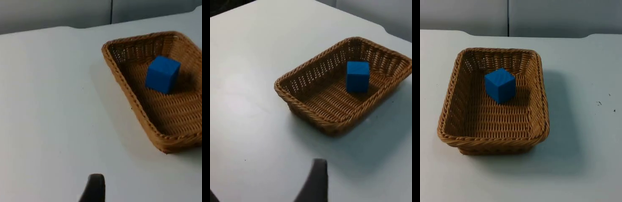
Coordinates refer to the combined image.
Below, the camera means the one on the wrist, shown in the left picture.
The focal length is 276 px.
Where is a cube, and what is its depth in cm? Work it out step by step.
Position in the image: (163, 74)
Edge pixels: (156, 90), (167, 58)
Span in pixels = √((167 - 156)² + (90 - 58)²) = 34 px
Actual span ≈ 6.8 cm
Depth = focal length · actual span / span in pixels = 276 · 6.8 / 34 = 55.2 cm
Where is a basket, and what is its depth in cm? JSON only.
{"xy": [123, 86], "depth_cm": 51.8}
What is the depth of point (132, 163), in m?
0.47
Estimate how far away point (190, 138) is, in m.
0.43
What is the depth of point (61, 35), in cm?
75.0
